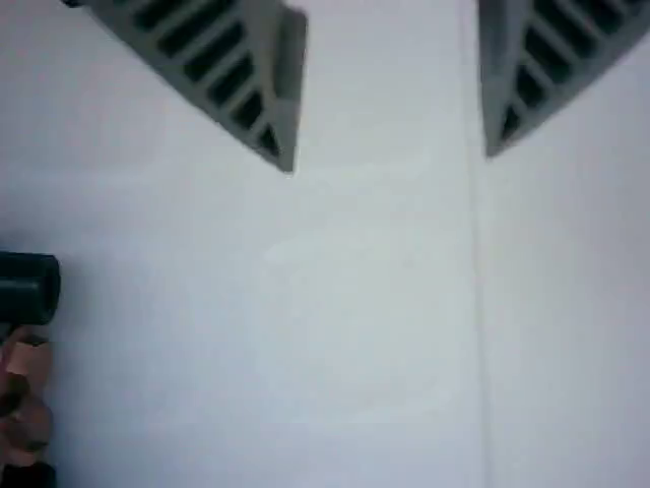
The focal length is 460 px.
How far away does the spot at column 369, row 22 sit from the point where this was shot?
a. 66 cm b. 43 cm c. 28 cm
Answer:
c.
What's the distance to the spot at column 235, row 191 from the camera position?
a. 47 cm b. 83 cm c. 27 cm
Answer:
c.
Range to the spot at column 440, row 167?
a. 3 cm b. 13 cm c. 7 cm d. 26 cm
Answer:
d.
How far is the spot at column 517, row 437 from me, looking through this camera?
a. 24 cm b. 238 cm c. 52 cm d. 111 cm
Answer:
a.
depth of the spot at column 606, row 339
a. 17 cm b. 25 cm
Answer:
b.
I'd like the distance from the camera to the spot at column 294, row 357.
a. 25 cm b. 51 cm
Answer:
a.
